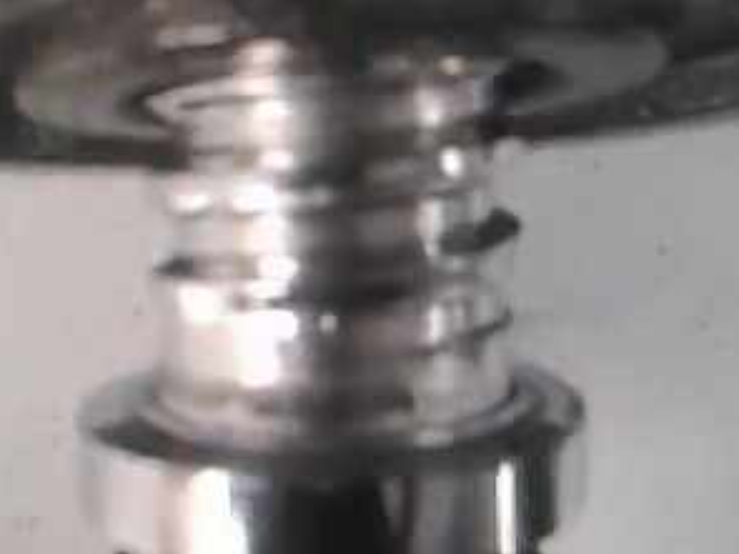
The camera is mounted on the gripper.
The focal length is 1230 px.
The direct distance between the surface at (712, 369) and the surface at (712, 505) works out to 0.7 inches.
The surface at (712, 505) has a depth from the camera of 6.2 inches.
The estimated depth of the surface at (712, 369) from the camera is 6.2 inches.
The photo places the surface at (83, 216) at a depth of 5.3 inches.
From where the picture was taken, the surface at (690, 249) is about 6.1 inches away.
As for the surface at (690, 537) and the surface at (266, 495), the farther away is the surface at (690, 537).
